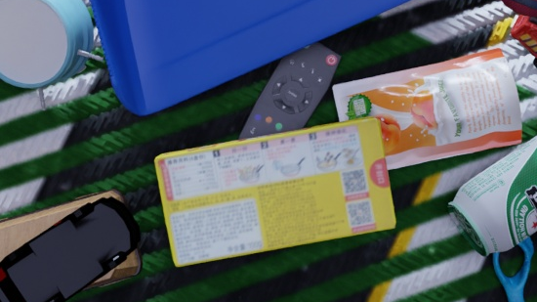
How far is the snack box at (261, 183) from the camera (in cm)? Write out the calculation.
Edge pixels: (162, 210), (387, 169)
Physical span ≈ 15.3 cm
Apparent span = sqrt((387 - 162)^2 + (210 - 169)^2) = 229 px
Focal length ≈ 900 px
Depth = focal length * physical span / apparent span = 900 * 15.3 / 229 = 60.1 cm
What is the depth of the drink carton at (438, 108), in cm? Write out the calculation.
Edge pixels: (340, 120), (515, 80)
Physical span ≈ 12.5 cm
Apparent span = sqrt((515 - 340)^2 + (120 - 80)^2) = 180 px
Depth = focal length * physical span / apparent span = 900 * 12.5 / 180 = 62.5 cm
